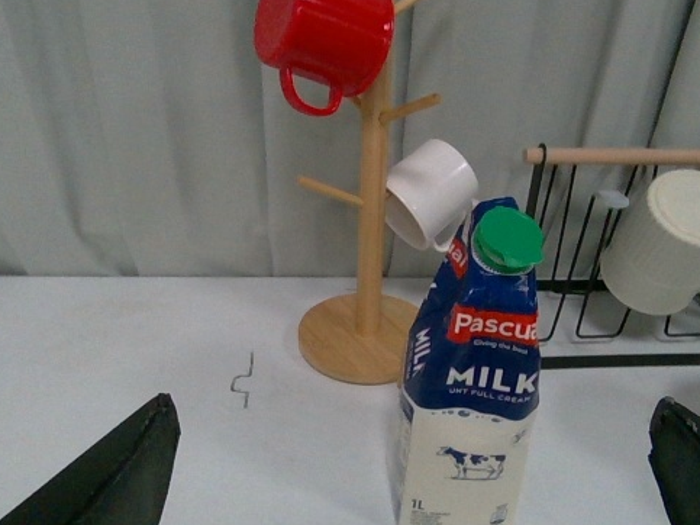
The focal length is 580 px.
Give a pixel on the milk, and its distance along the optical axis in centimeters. 470,387, 29 centimetres
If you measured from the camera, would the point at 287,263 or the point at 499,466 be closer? point at 499,466
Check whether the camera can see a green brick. No.
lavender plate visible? No.
